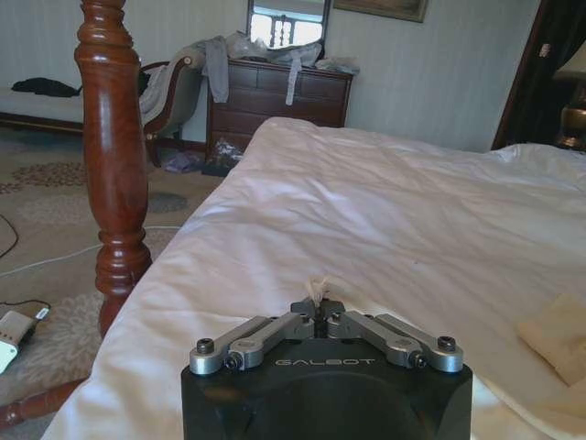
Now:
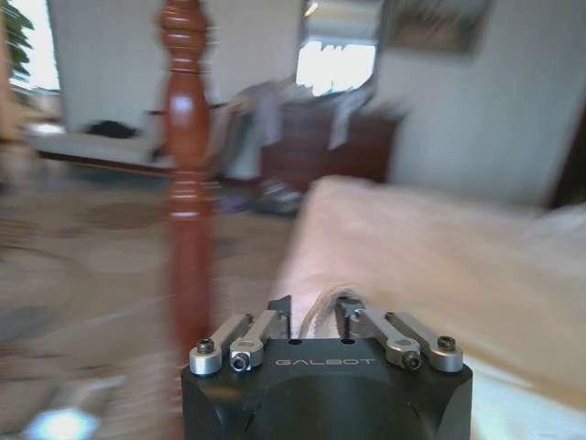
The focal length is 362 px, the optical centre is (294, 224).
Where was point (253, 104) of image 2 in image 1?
[200, 58]
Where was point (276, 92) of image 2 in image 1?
[226, 44]
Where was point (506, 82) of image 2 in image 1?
[451, 44]
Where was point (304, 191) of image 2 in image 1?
hidden
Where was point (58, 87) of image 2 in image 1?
out of view
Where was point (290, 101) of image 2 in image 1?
[241, 54]
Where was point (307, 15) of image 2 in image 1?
out of view
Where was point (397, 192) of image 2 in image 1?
[343, 130]
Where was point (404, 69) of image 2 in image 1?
[354, 28]
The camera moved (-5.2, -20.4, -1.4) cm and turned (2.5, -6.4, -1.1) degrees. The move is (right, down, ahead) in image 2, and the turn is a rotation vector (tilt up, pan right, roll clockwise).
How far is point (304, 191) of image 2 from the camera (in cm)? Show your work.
In image 1: hidden, so can't triangulate
Depth ≈ 315.5 cm
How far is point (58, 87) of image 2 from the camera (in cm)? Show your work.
In image 1: out of view, so can't triangulate
Depth ≈ 358.8 cm
